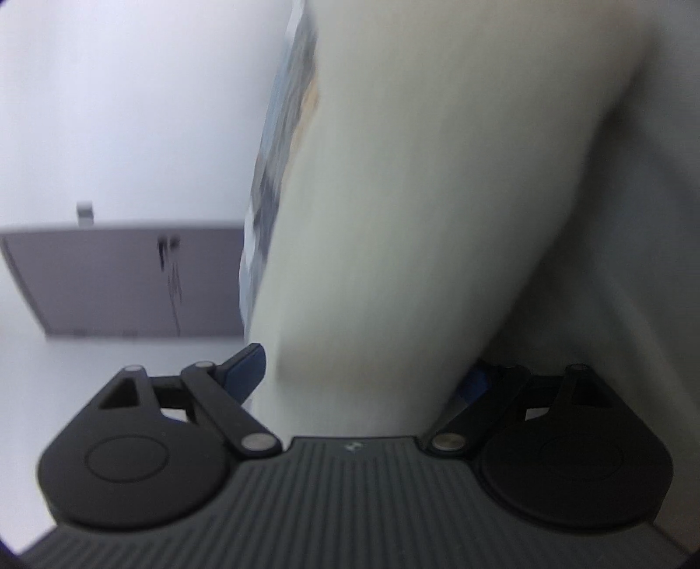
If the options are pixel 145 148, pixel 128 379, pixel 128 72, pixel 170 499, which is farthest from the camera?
pixel 145 148

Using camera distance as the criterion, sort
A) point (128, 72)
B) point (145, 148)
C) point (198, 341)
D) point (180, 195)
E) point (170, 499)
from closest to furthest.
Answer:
point (170, 499)
point (128, 72)
point (145, 148)
point (180, 195)
point (198, 341)

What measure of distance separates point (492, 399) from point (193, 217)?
58.99 inches

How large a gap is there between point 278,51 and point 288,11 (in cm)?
16.8

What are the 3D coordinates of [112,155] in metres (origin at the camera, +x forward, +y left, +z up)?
(0.990, 0.988, 0.475)

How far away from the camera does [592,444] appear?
4.6 cm

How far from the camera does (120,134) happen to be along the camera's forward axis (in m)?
0.95

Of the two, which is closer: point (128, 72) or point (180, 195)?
point (128, 72)

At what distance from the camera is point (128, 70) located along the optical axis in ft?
2.65

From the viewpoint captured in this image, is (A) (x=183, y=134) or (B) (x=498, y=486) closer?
(B) (x=498, y=486)

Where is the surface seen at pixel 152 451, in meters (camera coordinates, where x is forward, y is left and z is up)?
(0.047, 0.039, -0.035)

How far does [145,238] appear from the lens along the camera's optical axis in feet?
4.26

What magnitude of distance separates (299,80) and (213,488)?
502mm

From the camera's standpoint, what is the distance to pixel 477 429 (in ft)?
0.20

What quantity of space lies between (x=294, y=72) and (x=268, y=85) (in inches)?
30.31

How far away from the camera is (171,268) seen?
1458mm

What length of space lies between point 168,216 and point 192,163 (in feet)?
0.92

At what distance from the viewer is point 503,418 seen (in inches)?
2.65

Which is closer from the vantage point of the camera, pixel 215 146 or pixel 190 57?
pixel 190 57

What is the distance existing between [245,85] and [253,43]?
170 millimetres

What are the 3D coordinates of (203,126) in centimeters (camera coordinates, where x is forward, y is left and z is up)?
(108.5, 59.2, 56.9)

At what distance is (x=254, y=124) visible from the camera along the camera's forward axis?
1158 mm

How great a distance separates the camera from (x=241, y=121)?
1130 mm
